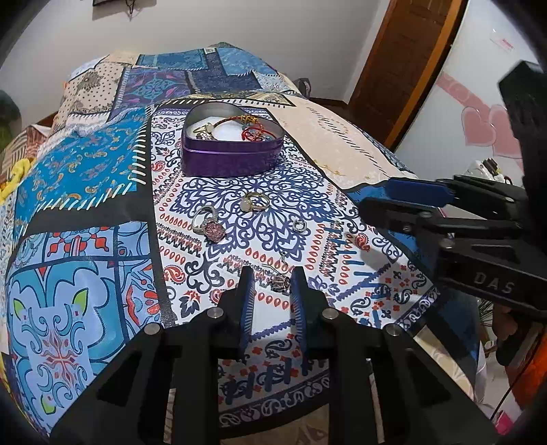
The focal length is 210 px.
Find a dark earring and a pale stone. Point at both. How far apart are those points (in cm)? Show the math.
Dark earring: at (279, 279), depth ≈ 12.4 cm
Pale stone: at (254, 202), depth ≈ 16.0 cm
Offset in the image plane ≈ 5.3 cm
Depth offset = 16.0 - 12.4 = 3.6 cm
Total distance = sqrt(offset in the image plane^2 + depth offset^2) = sqrt(5.3^2 + 3.6^2) = 6.4 cm
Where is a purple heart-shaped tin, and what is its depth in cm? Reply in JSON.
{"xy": [230, 150], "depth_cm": 15.6}
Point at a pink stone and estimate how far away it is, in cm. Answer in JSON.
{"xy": [209, 224], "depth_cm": 13.9}
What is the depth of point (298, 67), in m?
1.428
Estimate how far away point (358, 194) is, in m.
0.196
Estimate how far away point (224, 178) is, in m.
0.173
